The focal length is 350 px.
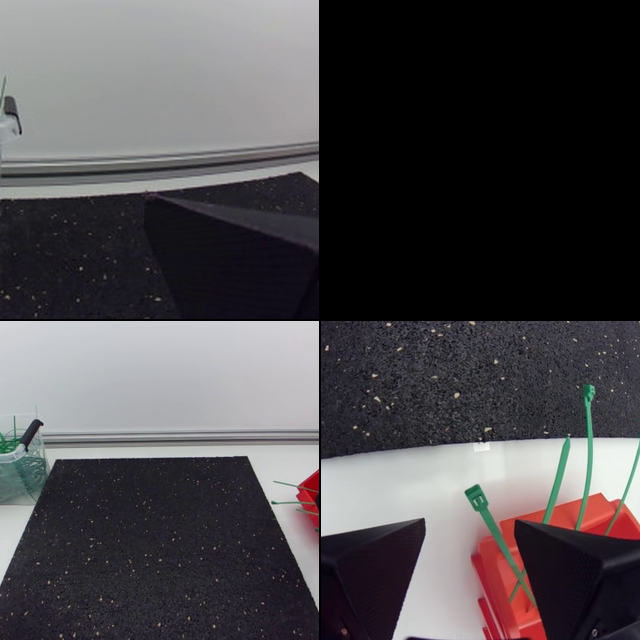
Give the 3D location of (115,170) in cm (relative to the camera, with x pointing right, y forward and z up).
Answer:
(-8.0, 64.3, -2.1)

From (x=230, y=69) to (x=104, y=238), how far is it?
1.552 ft

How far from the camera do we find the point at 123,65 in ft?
2.054

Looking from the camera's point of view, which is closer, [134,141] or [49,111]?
[49,111]

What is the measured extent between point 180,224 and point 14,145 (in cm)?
55.9

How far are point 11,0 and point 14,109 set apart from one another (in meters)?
0.301

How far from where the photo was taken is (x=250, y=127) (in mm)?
801

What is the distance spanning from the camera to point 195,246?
9.1 cm

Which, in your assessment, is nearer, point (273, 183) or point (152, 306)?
point (152, 306)

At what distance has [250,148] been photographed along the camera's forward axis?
0.802m

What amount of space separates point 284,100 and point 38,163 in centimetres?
59.7

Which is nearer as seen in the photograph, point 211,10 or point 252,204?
point 252,204

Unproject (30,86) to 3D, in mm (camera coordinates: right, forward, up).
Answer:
(-224, 567, 127)

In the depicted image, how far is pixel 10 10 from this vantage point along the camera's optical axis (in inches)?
20.01

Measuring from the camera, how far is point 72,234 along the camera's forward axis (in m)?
0.424

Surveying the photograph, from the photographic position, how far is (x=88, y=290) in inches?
12.84

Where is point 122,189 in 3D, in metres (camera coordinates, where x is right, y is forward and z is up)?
(-0.065, 0.616, -0.053)

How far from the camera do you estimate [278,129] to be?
2.765 feet

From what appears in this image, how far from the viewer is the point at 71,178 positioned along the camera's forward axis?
0.607m

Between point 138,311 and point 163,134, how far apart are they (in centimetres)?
44.3

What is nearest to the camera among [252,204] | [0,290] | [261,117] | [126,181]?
[0,290]

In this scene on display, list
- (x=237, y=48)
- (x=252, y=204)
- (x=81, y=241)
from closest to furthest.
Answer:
(x=81, y=241), (x=252, y=204), (x=237, y=48)

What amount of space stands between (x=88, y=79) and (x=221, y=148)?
342mm
